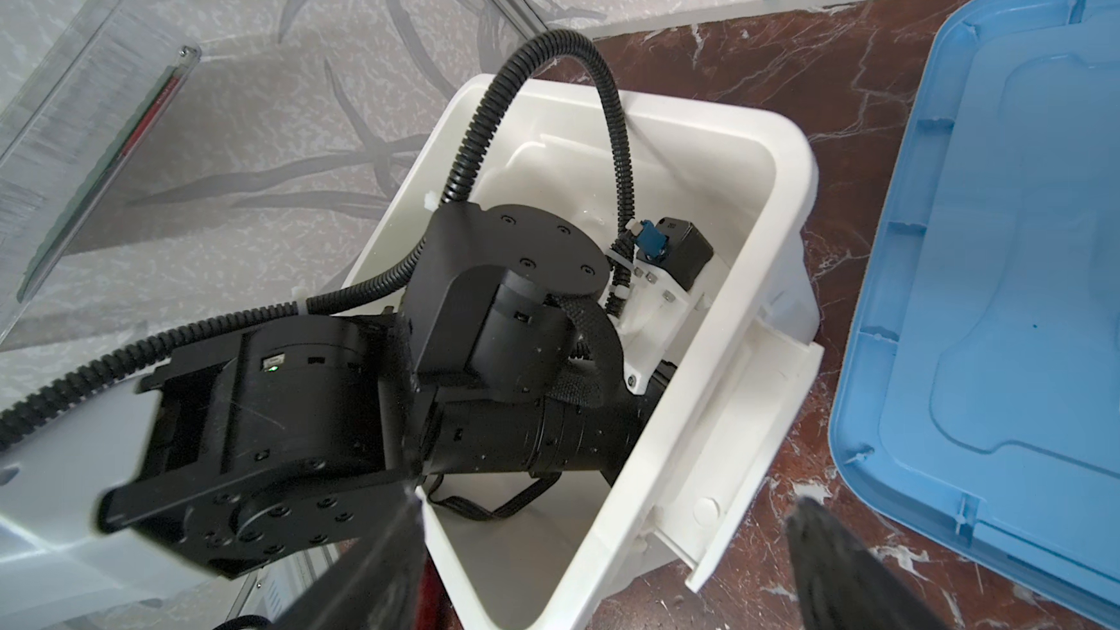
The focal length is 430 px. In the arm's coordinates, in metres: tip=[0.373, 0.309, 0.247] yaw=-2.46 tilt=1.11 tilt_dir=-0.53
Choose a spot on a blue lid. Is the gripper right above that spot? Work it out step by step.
Blue lid: pixel (1033, 418)
Spot straight below the gripper: (736, 523)
Offset right in the picture ≈ 0.112 m
Offset up in the picture ≈ 0.044 m
Picture right, in the arm's axes = (cos(yaw), sin(yaw)) = (cos(-2.46), sin(-2.46)) = (-0.777, -0.630)
Picture up, in the arm's axes = (-sin(yaw), cos(yaw)) = (0.630, -0.777)
Move = offset right * picture right + offset up * picture up = 0.112 * (-0.777, -0.630) + 0.044 * (0.630, -0.777) = (-0.059, -0.105) m
Goal = tip + move = (0.373, 0.309) + (-0.059, -0.105) = (0.314, 0.204) m
Length of the move = sqrt((-0.059)^2 + (-0.105)^2) = 0.120 m
Lined up (within 0.02 m)? 0.120 >= 0.02, so no
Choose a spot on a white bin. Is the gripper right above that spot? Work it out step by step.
White bin: pixel (725, 169)
Spot straight below the gripper: (736, 523)
Offset right in the picture ≈ 0.019 m (measured in the arm's xy plane; from this camera angle, the point appears left of the landing spot)
Offset up in the picture ≈ 0.148 m
Picture right, in the arm's axes = (cos(yaw), sin(yaw)) = (cos(-2.46), sin(-2.46)) = (-0.777, -0.630)
Picture up, in the arm's axes = (-sin(yaw), cos(yaw)) = (0.630, -0.777)
Move = offset right * picture right + offset up * picture up = 0.019 * (-0.777, -0.630) + 0.148 * (0.630, -0.777) = (0.078, -0.127) m
Goal = tip + move = (0.373, 0.309) + (0.078, -0.127) = (0.451, 0.182) m
Length of the move = sqrt(0.078^2 + (-0.127)^2) = 0.149 m
Lined up (within 0.02 m)? 0.149 >= 0.02, so no
